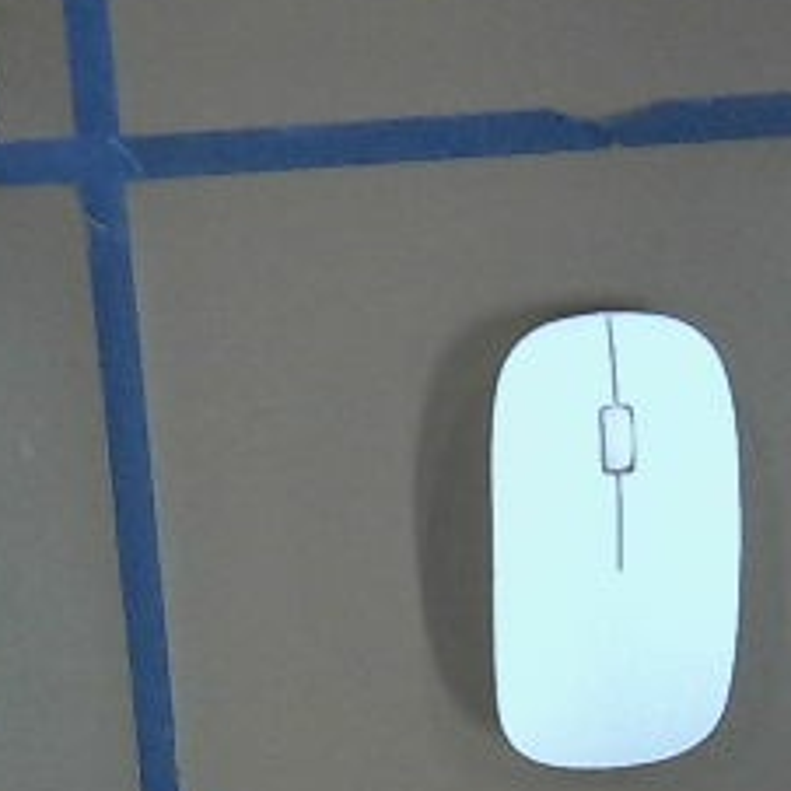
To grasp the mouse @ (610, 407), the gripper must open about 5.6 cm.
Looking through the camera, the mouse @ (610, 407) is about 35.8 cm away.
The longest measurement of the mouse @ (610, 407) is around 10.4 cm.
